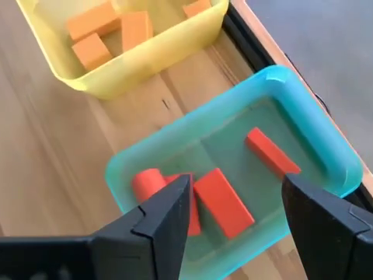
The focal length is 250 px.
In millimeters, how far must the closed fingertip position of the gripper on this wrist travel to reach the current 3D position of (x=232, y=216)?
131

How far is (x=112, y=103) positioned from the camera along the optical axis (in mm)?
305

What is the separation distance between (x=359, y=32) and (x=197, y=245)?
114.1cm

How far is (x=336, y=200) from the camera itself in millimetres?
74

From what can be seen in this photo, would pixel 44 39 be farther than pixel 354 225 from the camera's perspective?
Yes

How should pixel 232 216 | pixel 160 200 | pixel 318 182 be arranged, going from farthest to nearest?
pixel 318 182 > pixel 232 216 > pixel 160 200

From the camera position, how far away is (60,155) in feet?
0.972

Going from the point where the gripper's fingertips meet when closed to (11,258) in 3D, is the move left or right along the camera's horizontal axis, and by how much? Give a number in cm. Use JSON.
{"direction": "left", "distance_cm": 4.8}

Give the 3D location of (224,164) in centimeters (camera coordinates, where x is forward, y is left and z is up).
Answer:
(27.2, -4.2, -2.7)

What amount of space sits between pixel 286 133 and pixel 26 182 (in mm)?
291

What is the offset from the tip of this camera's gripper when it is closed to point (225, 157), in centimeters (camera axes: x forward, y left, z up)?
(16.6, -2.0, 0.0)

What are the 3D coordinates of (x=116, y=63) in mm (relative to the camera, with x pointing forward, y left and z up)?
(247, 65, 72)

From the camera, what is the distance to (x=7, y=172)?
11.73 inches

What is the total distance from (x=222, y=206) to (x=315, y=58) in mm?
966

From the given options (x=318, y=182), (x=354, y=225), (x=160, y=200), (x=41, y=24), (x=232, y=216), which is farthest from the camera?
(x=41, y=24)

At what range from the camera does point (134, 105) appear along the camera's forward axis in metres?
0.301

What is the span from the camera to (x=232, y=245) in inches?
9.96

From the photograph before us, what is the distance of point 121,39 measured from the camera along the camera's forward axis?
320 millimetres

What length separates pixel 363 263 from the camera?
0.053 metres

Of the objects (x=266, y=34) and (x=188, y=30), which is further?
(x=266, y=34)

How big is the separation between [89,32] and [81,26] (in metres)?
0.014

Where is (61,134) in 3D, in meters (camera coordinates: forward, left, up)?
(0.302, 0.140, 0.007)

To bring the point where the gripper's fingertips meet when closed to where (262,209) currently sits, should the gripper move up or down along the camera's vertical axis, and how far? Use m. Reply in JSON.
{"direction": "down", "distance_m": 0.054}

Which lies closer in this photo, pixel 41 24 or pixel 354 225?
pixel 354 225

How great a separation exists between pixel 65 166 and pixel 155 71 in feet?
0.476

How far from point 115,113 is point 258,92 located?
16.4 centimetres

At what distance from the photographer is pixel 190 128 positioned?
25.4 centimetres
